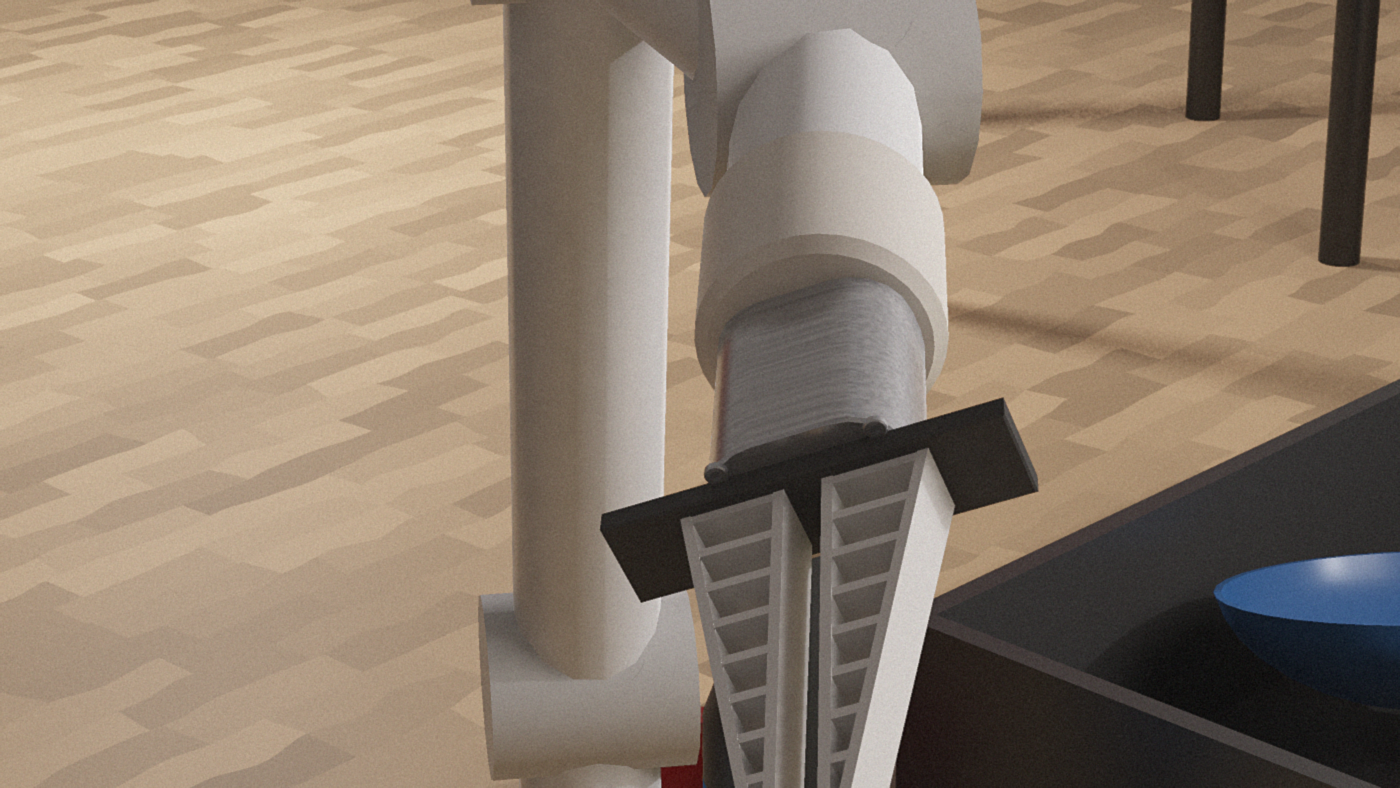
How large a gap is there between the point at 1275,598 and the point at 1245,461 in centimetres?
6.5

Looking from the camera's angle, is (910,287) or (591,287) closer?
(910,287)

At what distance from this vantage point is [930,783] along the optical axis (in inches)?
41.11

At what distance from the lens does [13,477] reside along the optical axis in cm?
148.9

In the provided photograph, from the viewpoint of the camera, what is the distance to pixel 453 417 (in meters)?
1.567

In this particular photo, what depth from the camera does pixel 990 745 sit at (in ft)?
3.331

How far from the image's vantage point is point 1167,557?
3.744 feet

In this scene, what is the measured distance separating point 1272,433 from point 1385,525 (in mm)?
260

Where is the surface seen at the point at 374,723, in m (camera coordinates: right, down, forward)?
(-0.146, 0.148, 1.211)

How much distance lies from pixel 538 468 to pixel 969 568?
60.1 centimetres

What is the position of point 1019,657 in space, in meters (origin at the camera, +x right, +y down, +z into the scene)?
(0.118, 0.098, 0.997)

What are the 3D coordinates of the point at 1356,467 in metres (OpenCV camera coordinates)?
(0.302, 0.034, 1.238)

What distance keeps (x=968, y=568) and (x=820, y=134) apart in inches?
30.81

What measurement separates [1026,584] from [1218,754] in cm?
15.2

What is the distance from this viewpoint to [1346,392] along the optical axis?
1589mm

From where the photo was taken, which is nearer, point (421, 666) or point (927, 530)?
point (927, 530)

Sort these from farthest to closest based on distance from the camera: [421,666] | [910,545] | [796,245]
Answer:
1. [421,666]
2. [796,245]
3. [910,545]

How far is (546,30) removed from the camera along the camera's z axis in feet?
2.320

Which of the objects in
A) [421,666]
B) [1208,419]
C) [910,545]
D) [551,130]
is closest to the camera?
[910,545]

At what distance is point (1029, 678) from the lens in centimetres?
99.2

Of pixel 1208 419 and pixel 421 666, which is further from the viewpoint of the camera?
pixel 1208 419

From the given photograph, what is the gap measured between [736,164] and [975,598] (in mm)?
472

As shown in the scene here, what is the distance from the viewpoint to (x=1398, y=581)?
1162 millimetres
